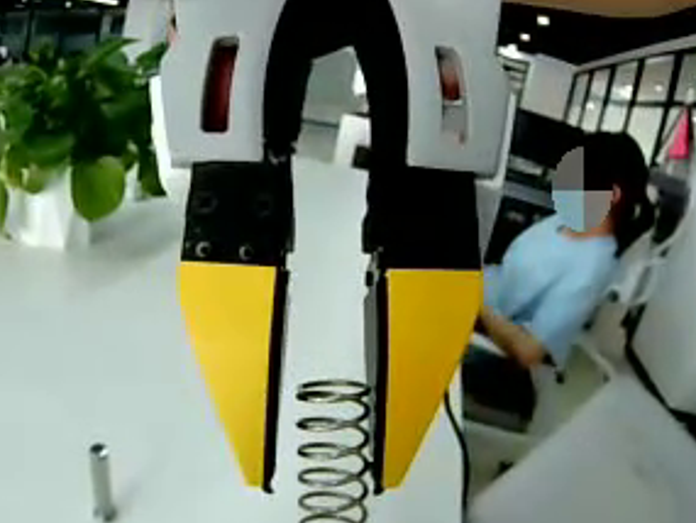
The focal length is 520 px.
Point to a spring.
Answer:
(335,468)

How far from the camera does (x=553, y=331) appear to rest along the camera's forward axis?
100.5cm

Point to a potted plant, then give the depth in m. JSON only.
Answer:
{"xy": [67, 125], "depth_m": 0.549}

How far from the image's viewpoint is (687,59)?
12.524 ft

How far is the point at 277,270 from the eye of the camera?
101mm

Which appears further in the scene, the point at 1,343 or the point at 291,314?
the point at 291,314

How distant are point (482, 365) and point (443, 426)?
651 millimetres

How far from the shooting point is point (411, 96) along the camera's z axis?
110 millimetres

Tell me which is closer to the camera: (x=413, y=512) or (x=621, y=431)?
(x=621, y=431)

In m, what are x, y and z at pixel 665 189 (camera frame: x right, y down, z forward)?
(1.625, -0.419, 2.299)

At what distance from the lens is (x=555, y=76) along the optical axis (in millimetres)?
6131

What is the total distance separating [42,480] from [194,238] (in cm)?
29.1

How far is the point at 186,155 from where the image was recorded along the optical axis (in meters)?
0.104

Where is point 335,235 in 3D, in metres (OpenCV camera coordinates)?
(-0.022, -0.048, 0.968)

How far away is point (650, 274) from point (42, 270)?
273.1cm

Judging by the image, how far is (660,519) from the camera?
0.223 metres

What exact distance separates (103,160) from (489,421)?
100.4 centimetres

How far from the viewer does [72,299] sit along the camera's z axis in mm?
525

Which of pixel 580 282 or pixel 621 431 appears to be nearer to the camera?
pixel 621 431
